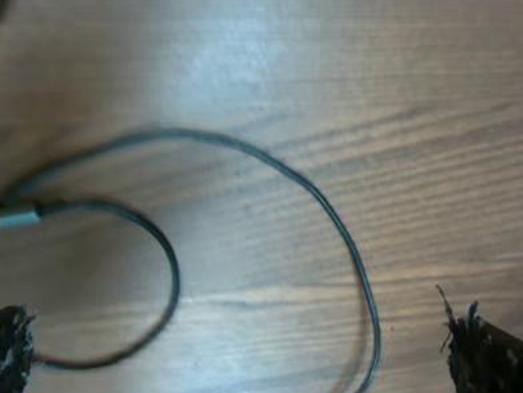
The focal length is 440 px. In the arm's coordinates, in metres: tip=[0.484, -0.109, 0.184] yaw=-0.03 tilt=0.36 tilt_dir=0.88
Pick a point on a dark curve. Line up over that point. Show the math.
Dark curve: at (15, 194)
Going straight down, the gripper lands at: (179, 183)
Offset right in the image ≈ -0.097 m
Offset up in the image ≈ -0.004 m
Image right, in the arm's axes = (cos(yaw), sin(yaw)) = (cos(-0.03), sin(-0.03)) = (1.000, -0.030)
Image up, in the arm's axes = (-sin(yaw), cos(yaw)) = (0.030, 1.000)
Move = offset right × image right + offset up × image up = -0.097 × (1.000, -0.030) + (-0.004) × (0.030, 1.000) = (-0.097, -0.001) m
Goal = tip + move = (0.484, -0.109) + (-0.097, -0.001) = (0.387, -0.110) m
Distance to move = √((-0.097)² + (-0.001)²) = 0.097 m
Lined up to begin with (within 0.02 m)? 0.097 ≥ 0.02, so no
